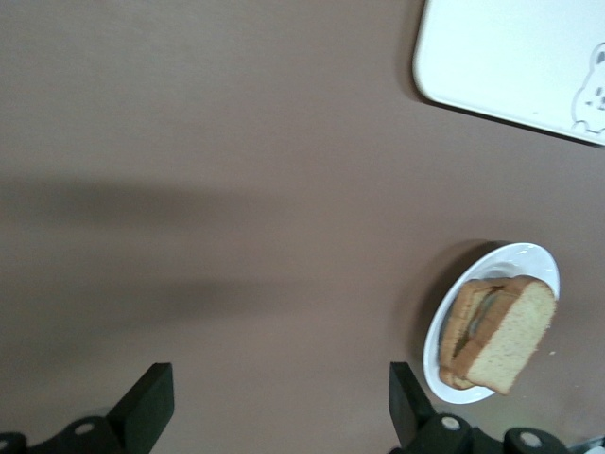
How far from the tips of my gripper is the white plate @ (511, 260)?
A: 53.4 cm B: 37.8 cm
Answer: B
